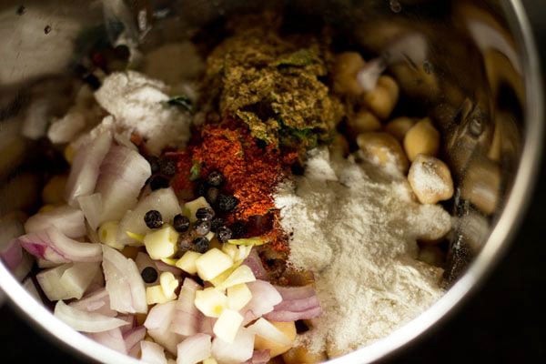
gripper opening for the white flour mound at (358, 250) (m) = 0.037
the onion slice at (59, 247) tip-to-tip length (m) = 0.019
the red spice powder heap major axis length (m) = 0.033
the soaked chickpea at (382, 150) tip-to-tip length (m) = 0.014
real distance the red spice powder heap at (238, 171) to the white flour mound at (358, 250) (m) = 0.033
